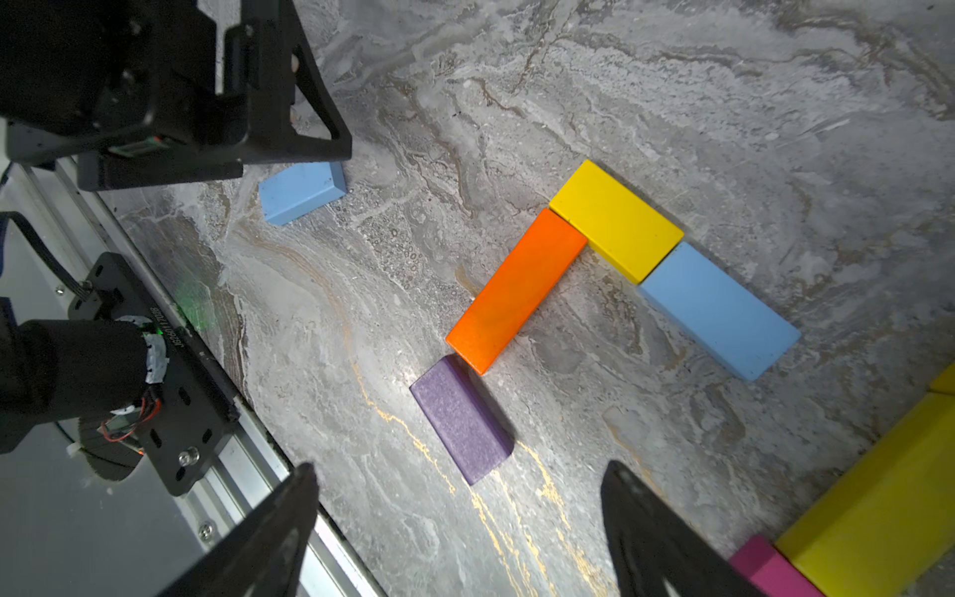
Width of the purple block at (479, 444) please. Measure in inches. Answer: A gripper closing on the purple block at (479, 444) needs an opening of about 1.2 in.
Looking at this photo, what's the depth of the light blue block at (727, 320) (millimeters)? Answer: The depth of the light blue block at (727, 320) is 153 mm.
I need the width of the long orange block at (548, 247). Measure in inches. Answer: Width-wise, the long orange block at (548, 247) comes in at 1.1 in.
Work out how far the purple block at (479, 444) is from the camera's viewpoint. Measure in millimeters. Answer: The purple block at (479, 444) sits 181 mm from the camera.
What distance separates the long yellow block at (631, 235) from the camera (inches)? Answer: From the lens, the long yellow block at (631, 235) is about 6.6 in away.
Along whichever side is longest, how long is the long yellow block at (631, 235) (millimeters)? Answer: The longest visible dimension of the long yellow block at (631, 235) is 60 mm.
